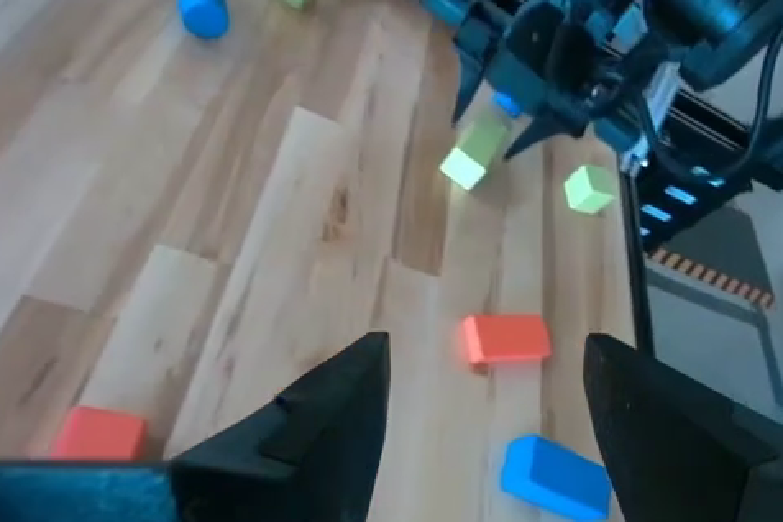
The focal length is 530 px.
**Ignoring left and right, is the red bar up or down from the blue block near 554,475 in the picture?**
up

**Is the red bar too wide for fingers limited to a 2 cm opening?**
yes

